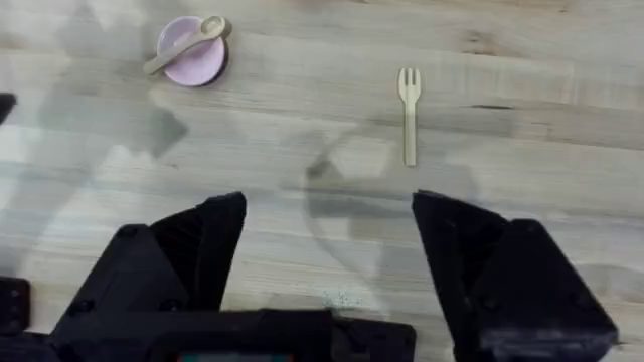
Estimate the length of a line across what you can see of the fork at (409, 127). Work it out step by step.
Actual span ≈ 11.4 cm
Edge pixels: (409, 68), (409, 166)
Span in the image = 166 - 68 = 98 px
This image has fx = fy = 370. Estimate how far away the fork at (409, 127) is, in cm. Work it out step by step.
Depth = focal length · actual span / span in the image = 370 · 11.4 / 98 = 43.0 cm
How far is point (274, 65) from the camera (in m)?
0.435
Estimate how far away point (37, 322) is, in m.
0.478
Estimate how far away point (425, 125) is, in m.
0.435
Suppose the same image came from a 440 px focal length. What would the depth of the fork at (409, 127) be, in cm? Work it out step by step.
Depth = focal length · actual span / span in the image = 440 · 11.4 / 98 = 51.2 cm
